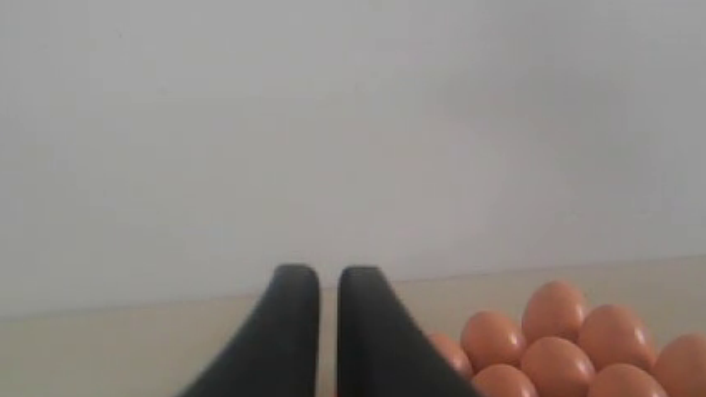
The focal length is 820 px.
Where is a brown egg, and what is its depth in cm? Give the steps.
Location: (562, 371)
Edges: (524, 358), (589, 384)
Size in the image = √((589 − 524)² + (384 − 358)²) = 70 px
Real size ≈ 4.0 cm
Distance from the camera = focal length × real size ÷ size in the image = 820 × 4.0 ÷ 70 = 46.9 cm
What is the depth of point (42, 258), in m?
0.687
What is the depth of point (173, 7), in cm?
63.9
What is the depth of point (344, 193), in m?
0.691
